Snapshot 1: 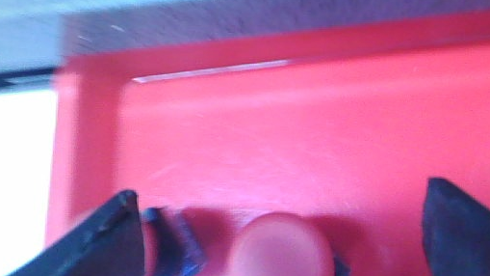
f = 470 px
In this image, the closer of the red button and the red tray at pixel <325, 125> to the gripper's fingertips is the red button.
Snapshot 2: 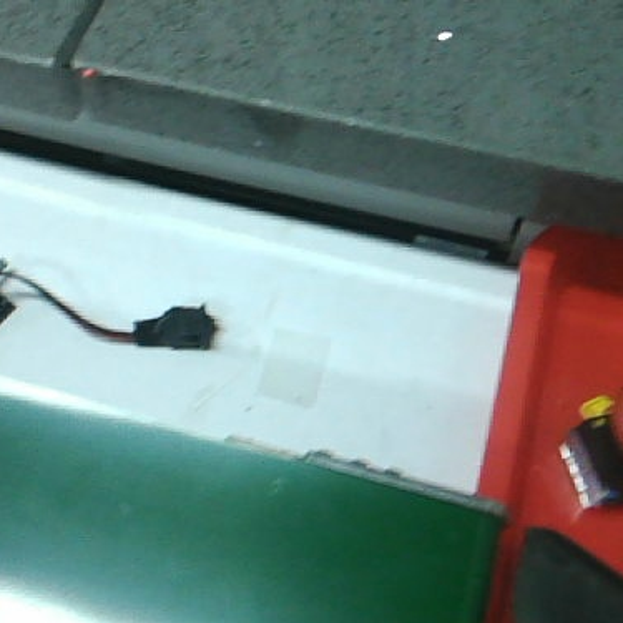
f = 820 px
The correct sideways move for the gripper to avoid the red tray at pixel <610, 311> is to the left.
